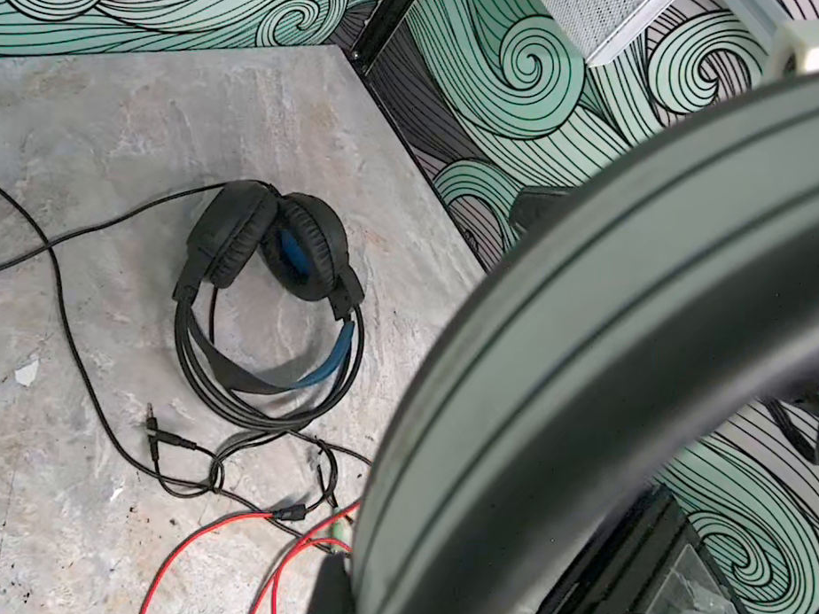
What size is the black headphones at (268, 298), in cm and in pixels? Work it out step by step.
Real span: about 18.0 cm
Opposite edges: (244, 391), (296, 193)
Apparent span = sqrt((296 - 244)^2 + (391 - 193)^2) = 205 px
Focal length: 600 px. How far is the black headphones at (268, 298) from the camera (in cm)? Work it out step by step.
Distance from the camera = focal length * real span / apparent span = 600 * 18.0 / 205 = 52.7 cm
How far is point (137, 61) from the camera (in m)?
0.697
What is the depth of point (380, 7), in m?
0.921
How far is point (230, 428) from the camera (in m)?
0.532
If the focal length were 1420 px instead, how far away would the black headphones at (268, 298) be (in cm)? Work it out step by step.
Distance from the camera = focal length * real span / apparent span = 1420 * 18.0 / 205 = 124.7 cm
